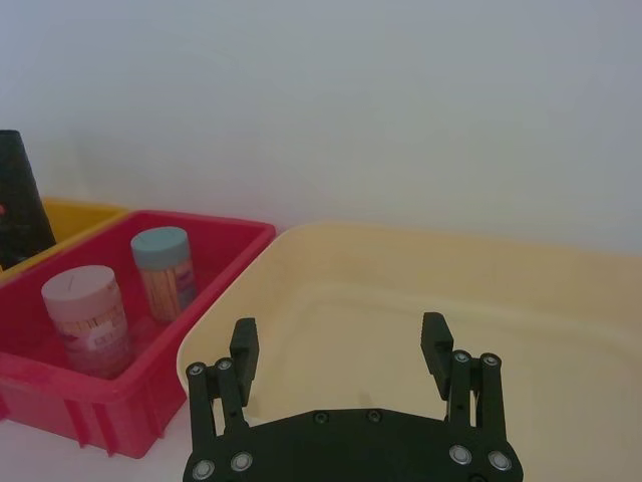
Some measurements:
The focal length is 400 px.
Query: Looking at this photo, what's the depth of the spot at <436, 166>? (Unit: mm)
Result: about 366 mm
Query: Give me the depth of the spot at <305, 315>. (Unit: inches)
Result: about 14.6 in
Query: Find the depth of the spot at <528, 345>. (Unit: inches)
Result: about 12.5 in
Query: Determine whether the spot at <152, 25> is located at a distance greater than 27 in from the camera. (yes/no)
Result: no
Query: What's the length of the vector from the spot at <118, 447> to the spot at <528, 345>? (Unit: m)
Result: about 0.308 m
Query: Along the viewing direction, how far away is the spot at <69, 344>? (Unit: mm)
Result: about 292 mm
